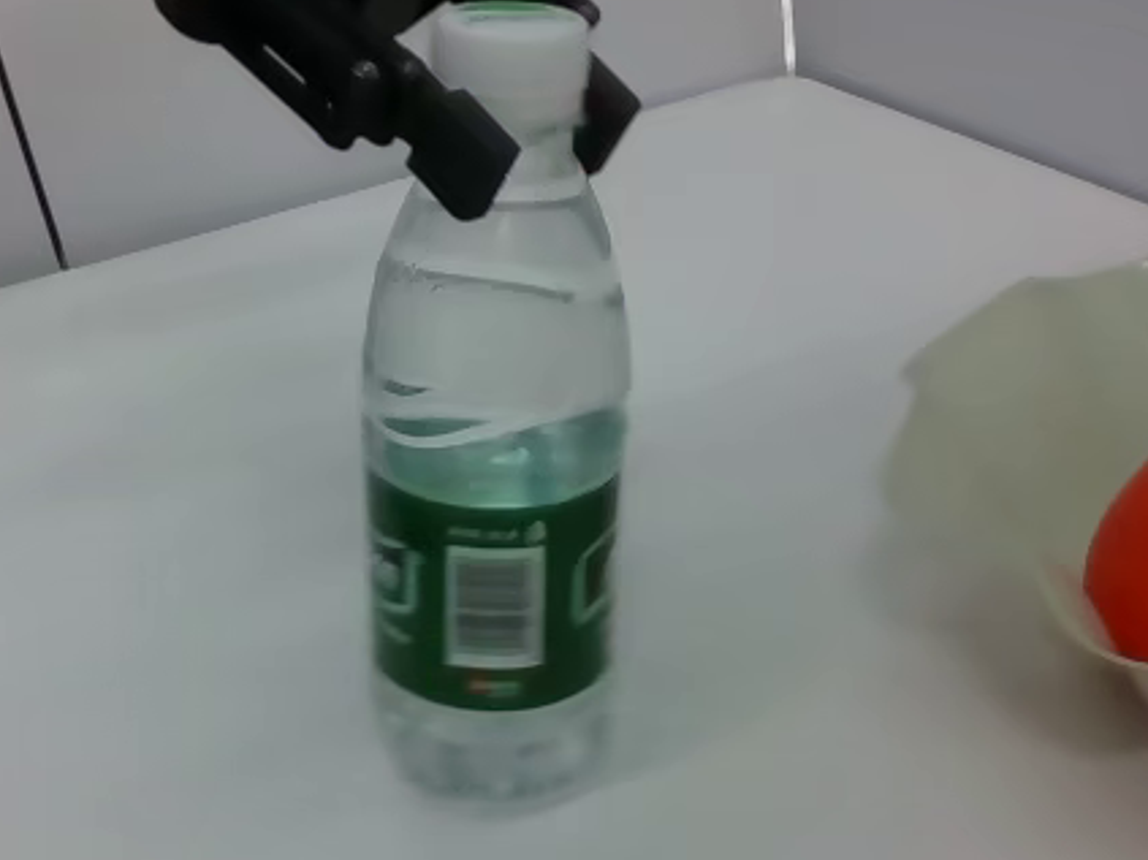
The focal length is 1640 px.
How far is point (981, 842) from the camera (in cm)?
36.5
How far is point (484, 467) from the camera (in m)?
0.349
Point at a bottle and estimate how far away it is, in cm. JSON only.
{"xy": [495, 332], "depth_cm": 34.0}
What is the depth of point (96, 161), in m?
0.815
